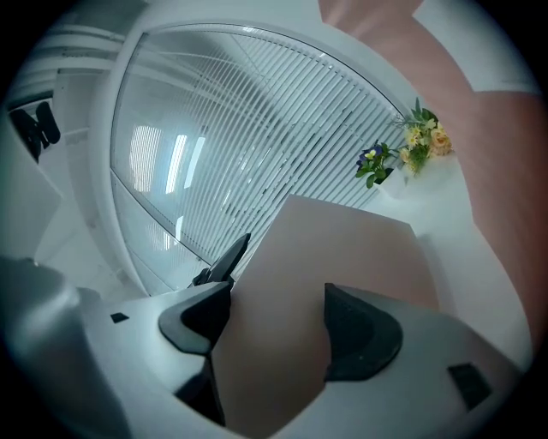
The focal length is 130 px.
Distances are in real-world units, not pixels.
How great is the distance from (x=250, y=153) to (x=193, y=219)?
44.7 cm

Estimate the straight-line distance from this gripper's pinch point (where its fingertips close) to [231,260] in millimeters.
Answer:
90

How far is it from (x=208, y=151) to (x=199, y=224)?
364 millimetres

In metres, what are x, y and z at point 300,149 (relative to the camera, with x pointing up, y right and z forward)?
(0.228, 0.083, 0.385)

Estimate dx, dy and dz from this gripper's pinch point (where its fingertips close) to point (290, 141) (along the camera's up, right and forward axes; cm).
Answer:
(30.6, 6.0, 27.5)

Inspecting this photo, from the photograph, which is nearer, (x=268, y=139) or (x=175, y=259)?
(x=268, y=139)

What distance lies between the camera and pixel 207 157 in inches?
17.82

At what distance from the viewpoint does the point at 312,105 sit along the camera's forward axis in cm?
31.6

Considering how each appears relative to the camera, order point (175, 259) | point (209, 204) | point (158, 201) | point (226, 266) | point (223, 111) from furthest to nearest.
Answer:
point (175, 259)
point (158, 201)
point (209, 204)
point (223, 111)
point (226, 266)

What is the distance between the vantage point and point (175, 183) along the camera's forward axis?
1.768 feet

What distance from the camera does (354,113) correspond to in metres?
0.296

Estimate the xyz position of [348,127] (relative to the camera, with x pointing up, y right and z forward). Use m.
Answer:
(0.287, 0.228, 0.320)

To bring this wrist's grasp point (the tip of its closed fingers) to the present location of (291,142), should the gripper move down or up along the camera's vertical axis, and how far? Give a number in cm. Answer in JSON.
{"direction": "up", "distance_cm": 30.3}

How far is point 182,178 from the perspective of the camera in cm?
51.9

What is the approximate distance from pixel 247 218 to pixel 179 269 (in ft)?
2.674

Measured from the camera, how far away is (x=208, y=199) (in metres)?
0.539

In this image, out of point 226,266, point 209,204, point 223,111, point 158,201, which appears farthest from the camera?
point 158,201

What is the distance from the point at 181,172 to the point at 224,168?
24.7 centimetres

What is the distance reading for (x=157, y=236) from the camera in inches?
29.01

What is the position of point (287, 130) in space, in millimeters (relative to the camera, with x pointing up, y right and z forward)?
(286, 41, 367)

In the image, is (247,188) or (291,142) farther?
(247,188)

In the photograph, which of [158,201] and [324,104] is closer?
[324,104]

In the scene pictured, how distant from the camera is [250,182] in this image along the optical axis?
0.468 meters

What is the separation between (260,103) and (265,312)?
52.0 cm

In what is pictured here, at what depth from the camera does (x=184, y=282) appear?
0.942 metres

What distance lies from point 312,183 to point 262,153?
0.201m

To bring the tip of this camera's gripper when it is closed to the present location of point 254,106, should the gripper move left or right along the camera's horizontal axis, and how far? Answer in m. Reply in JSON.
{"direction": "left", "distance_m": 0.058}
